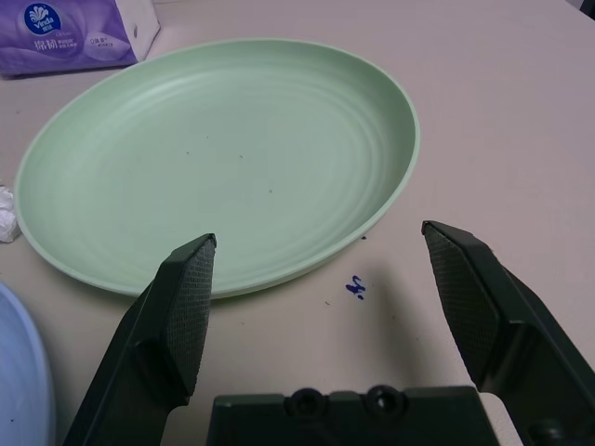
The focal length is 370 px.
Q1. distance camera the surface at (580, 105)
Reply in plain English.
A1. The depth is 0.229 metres.

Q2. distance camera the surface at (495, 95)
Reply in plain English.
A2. The depth is 0.243 metres.

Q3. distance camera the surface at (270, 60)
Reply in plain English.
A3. The depth is 0.261 metres.

